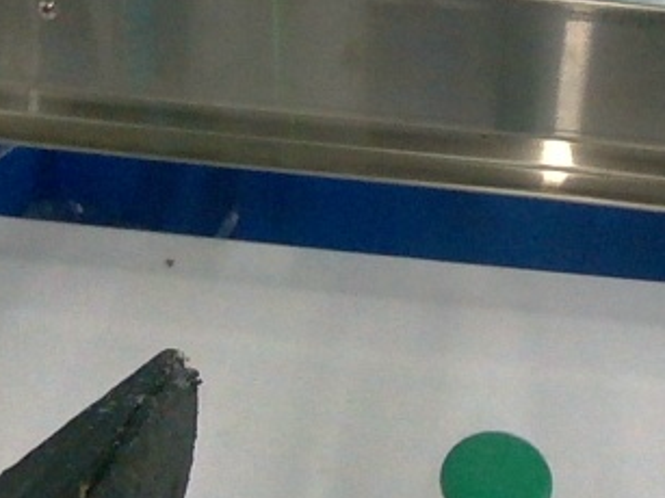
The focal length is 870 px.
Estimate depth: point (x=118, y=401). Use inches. approximately 3.7 inches
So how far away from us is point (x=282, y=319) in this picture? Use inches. approximately 18.5 inches
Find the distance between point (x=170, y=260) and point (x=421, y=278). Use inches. approximately 5.6 inches
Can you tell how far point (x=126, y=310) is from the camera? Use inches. approximately 18.8 inches
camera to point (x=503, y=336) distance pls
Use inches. approximately 17.9 inches
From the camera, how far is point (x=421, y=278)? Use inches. approximately 19.4 inches
